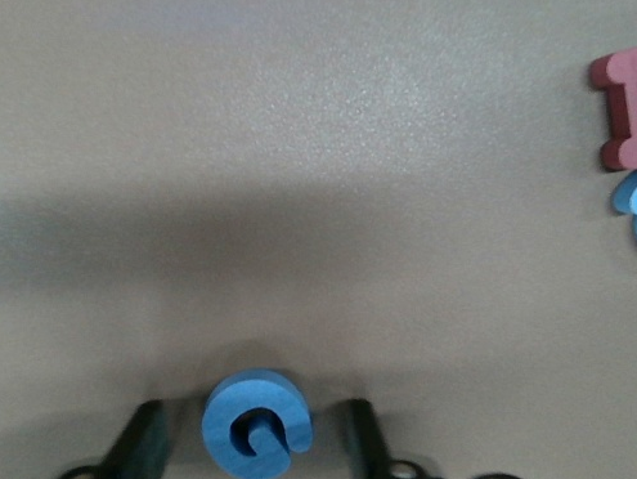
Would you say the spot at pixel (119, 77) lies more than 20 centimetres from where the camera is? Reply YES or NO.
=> NO
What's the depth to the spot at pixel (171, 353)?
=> approx. 14.6 centimetres
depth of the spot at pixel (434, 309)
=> approx. 15.0 centimetres
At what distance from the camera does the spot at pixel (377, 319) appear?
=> approx. 14.9 centimetres
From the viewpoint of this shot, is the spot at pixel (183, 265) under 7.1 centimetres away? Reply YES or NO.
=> NO
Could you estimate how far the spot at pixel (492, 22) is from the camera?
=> approx. 14.0 centimetres
